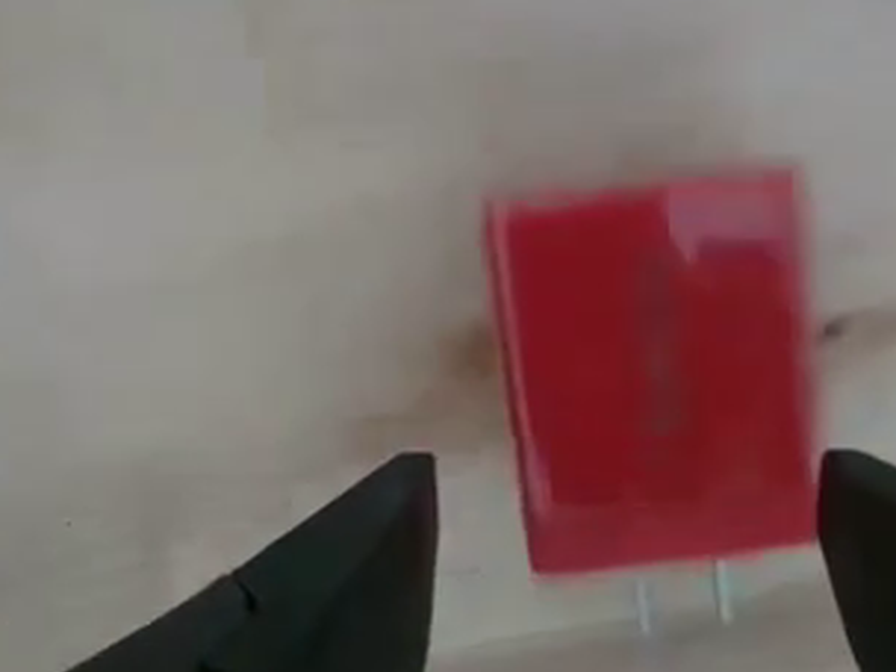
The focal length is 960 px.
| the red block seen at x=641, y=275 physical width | 4.4 centimeters |
